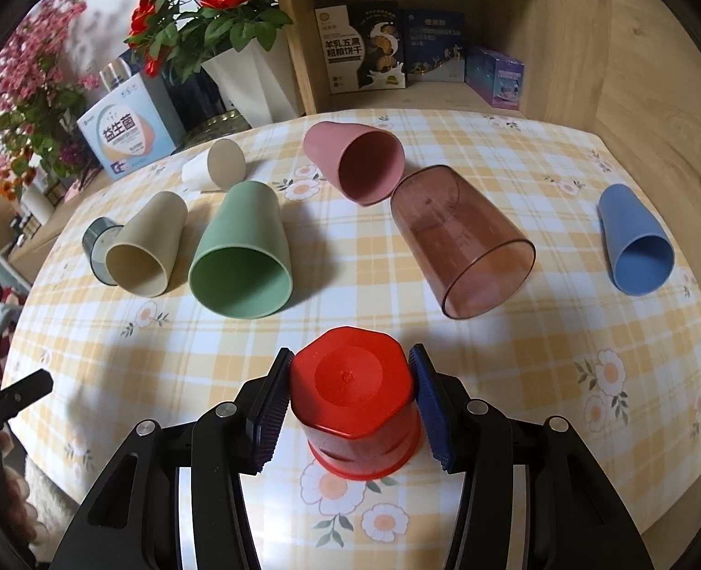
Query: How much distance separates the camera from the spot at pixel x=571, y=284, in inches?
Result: 7.2
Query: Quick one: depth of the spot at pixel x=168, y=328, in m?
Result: 0.211
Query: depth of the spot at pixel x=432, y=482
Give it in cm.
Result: 12.7
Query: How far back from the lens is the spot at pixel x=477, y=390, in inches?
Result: 6.0
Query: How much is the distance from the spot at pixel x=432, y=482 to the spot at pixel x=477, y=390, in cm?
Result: 6.2
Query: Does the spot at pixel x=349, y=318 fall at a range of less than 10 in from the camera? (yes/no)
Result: Yes
